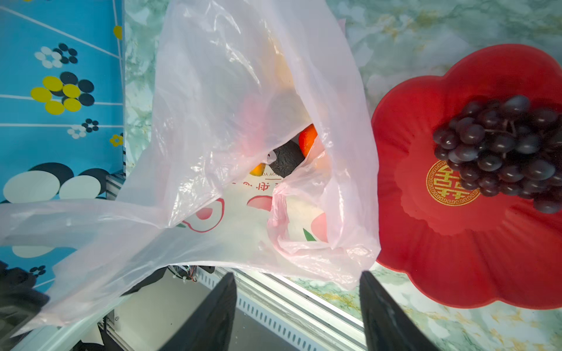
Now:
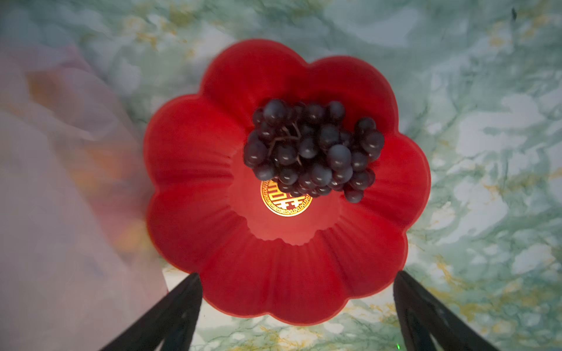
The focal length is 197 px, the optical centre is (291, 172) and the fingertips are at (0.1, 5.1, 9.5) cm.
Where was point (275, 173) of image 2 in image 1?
[478, 157]
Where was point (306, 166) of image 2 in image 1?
[513, 160]
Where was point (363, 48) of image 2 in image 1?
out of view
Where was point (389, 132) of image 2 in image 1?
out of view
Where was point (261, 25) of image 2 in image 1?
[497, 36]
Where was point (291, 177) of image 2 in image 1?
[494, 165]
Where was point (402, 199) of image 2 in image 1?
out of view
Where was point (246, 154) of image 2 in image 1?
[460, 134]
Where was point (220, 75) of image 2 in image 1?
[469, 67]
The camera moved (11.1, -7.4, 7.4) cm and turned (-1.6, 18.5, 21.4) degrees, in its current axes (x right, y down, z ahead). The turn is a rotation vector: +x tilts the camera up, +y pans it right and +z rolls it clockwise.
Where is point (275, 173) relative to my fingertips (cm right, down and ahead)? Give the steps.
Match in image 1: (478, 157)
Lens distortion: small
With the camera's turn undone = (478, 157) rotated by (1.6, -18.5, -21.4) degrees = (370, 111)
Disparity in x = 370 - 275 = 95 px
Pixels from centre = 370 - 291 = 79 px
Depth = (focal length * move right - pixels from centre * move ahead) / disparity = (197 * 11.1 - 79 * 7.4) / 95 = (2186.7 - 584.6) / 95 = 1602.1 / 95 = 16.9 cm
Right of the camera = (x - centre x) * depth / focal length = (275 - 291) * 16.9 / 197 = -1.4 cm
Down from the camera = (y - centre y) * depth / focal length = (173 - 172) * 16.9 / 197 = 0.1 cm
Offset = (right, down, depth) - fingertips = (-1.4, 0.1, 16.9) - (0.1, 5.1, 9.5) = (-1.5, -5.0, 7.4) cm
Is that point where the fingertips would close? no
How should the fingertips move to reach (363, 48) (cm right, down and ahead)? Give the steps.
Match in image 1: out of view, so can't triangulate
Estimated depth ≈ 19.1 cm
Right of the camera ≈ 6.9 cm
Down from the camera ≈ -11.3 cm
Offset = (right, down, depth) - fingertips = (6.9, -11.3, 19.1) - (0.1, 5.1, 9.5) = (6.8, -16.4, 9.6) cm
Is that point where the fingertips would close? no
